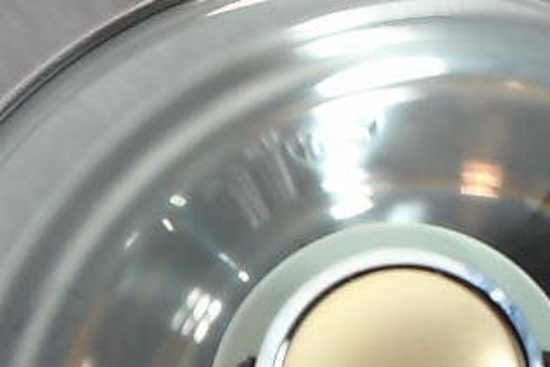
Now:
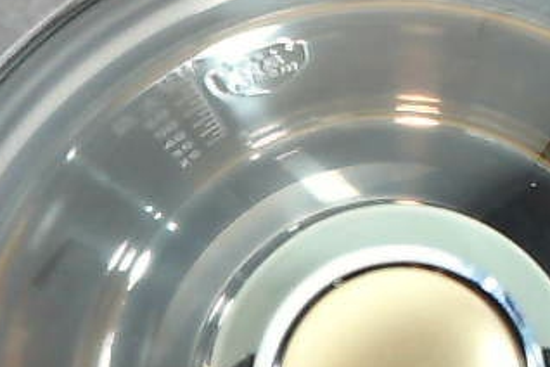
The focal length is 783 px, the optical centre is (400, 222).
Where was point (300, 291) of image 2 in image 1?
moved
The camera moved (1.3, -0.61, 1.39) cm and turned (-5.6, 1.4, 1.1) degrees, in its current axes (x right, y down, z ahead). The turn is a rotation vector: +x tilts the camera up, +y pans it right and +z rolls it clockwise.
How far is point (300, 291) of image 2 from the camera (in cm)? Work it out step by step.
Same point in image 1: it moved, so can't triangulate
Estimated depth: about 11.7 cm
